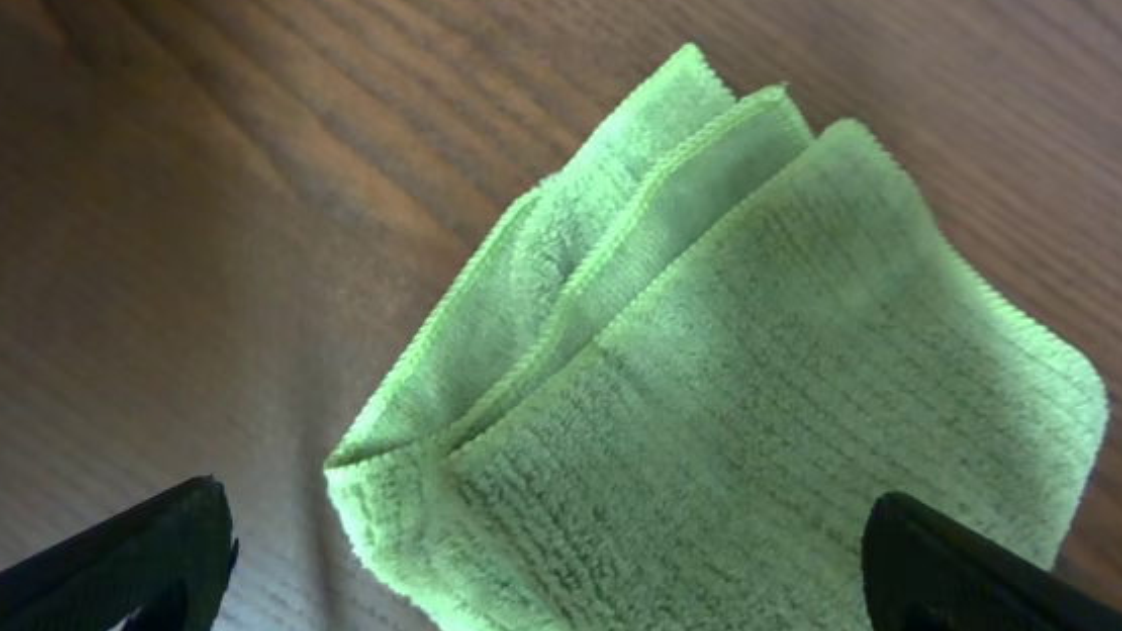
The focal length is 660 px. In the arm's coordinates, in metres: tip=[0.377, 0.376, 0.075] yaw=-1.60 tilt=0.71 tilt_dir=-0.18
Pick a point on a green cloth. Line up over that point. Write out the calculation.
Green cloth: pixel (718, 354)
Going straight down, the gripper lands at: (510, 517)
Error right in the image ≈ 0.052 m
Error up in the image ≈ 0.040 m
Image right, in the arm's axes = (cos(yaw), sin(yaw)) = (cos(-1.60), sin(-1.60)) = (-0.029, -1.000)
Image up, in the arm's axes = (-sin(yaw), cos(yaw)) = (1.000, -0.029)
Move = error right · image right + error up · image up = 0.052 · (-0.029, -1.000) + 0.040 · (1.000, -0.029) = (0.038, -0.053) m
New position = tip + move = (0.377, 0.376) + (0.038, -0.053) = (0.415, 0.323) m
Distance to move = √(0.038² + (-0.053)²) = 0.065 m
Lined up to begin with (within 0.02 m)? 0.065 ≥ 0.02, so no
